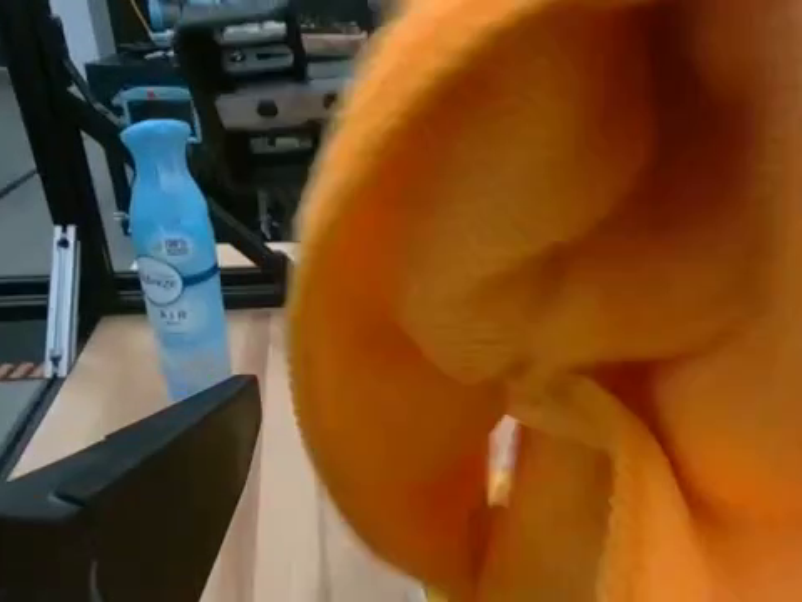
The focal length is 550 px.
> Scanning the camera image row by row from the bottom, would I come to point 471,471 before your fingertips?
Yes.
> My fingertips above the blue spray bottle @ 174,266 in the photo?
No.
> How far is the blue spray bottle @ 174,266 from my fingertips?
The separation between the fingertips and the blue spray bottle @ 174,266 measures 0.347 metres.
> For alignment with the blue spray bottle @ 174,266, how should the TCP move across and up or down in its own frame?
In the gripper's frame, pointing the fingers straight at the blue spray bottle @ 174,266 calls for a shift of 0.185 metres left and 0.059 metres down.
